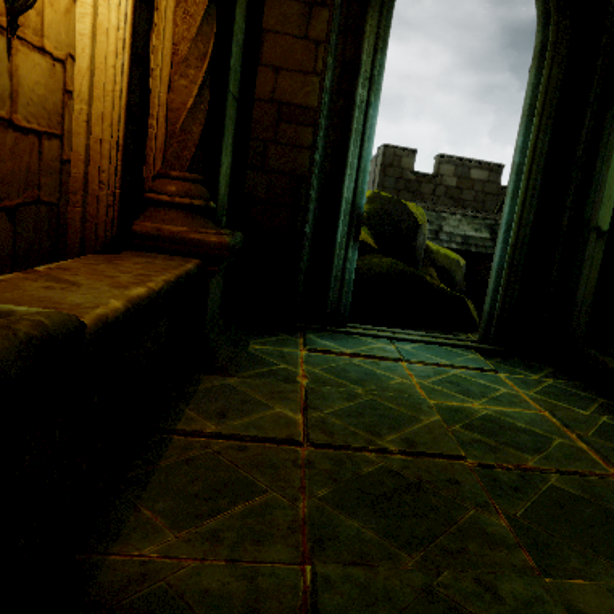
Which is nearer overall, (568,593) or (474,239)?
(568,593)

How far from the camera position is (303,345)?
568 cm

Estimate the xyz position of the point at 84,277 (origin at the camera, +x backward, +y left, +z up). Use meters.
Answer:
(-3.04, 1.22, 0.16)

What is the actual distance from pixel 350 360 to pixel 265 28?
3.66m

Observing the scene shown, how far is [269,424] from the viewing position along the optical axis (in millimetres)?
3512

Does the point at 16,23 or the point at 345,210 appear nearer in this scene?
the point at 16,23

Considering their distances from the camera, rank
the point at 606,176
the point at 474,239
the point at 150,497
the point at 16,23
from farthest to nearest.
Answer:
the point at 474,239
the point at 606,176
the point at 16,23
the point at 150,497

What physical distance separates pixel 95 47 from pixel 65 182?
3.14ft

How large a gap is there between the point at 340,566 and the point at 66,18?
11.8 feet

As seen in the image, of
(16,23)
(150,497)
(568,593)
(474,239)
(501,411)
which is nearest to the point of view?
(568,593)

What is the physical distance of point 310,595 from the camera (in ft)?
6.75

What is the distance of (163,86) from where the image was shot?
4.59 metres

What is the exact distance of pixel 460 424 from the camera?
397 centimetres

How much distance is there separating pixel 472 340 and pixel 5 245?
211 inches

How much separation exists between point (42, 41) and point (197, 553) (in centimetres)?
298

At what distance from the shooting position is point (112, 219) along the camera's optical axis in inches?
159

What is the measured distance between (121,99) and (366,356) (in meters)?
3.27

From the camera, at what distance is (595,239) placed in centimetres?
559

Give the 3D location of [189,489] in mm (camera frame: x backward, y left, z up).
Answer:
(-2737, 586, -938)

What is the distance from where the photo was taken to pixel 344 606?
6.45 ft

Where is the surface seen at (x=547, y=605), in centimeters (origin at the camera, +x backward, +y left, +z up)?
(-205, -101, -124)

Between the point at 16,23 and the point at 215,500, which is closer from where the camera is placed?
the point at 215,500

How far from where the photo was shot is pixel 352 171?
5996mm
